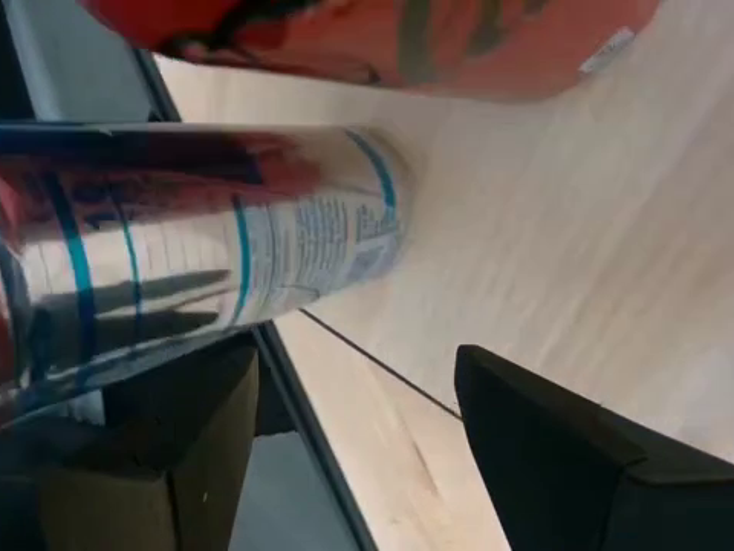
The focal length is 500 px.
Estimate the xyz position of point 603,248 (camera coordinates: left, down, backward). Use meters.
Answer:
(-0.060, -0.007, -0.134)

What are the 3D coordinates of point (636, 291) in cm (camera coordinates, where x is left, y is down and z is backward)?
(-6.7, 0.4, -13.2)

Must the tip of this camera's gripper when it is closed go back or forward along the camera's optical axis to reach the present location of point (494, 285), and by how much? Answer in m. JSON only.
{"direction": "forward", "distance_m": 0.042}

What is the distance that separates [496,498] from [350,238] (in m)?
0.081

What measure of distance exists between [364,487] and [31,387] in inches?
8.01

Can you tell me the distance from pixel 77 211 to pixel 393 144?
0.099 meters

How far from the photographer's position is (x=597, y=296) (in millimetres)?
137

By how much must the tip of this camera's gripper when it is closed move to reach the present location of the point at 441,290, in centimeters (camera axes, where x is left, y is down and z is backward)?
(-2.4, -1.4, -5.2)

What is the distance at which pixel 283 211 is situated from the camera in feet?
0.420

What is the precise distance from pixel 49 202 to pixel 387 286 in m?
0.108

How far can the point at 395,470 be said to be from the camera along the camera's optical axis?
9.78 inches

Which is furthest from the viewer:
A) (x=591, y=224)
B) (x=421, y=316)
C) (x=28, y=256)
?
(x=421, y=316)

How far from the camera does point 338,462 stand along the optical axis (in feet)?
0.888

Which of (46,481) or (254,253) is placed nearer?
(46,481)

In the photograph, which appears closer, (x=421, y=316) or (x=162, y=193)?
(x=162, y=193)

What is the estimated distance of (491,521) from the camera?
0.223 metres

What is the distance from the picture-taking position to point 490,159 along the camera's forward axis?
0.145 meters

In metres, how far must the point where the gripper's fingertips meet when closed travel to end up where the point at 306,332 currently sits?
0.157

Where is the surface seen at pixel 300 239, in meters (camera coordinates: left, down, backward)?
(0.018, -0.010, -0.133)

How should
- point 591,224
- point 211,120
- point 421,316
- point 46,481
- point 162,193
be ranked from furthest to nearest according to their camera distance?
point 211,120
point 421,316
point 591,224
point 162,193
point 46,481

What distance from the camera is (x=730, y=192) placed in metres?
0.118

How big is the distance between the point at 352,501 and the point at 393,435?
0.057 m

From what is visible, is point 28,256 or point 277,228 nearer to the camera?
point 28,256

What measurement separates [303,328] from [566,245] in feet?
0.515

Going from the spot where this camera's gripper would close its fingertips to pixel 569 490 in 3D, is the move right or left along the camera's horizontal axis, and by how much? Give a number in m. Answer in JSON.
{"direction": "right", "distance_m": 0.028}

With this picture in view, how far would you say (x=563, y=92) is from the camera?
131 mm

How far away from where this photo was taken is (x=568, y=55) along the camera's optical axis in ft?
0.353
